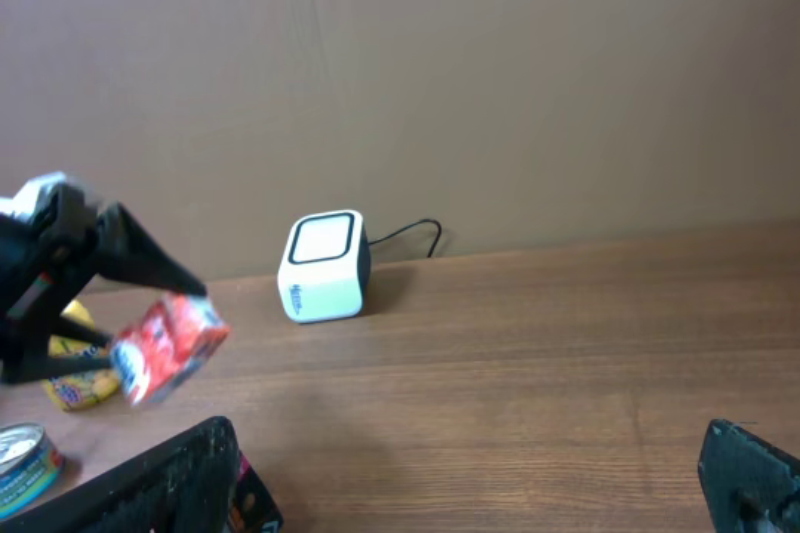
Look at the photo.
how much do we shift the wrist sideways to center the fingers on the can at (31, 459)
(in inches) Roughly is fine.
left 13 in
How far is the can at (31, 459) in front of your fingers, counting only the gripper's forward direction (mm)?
188 mm
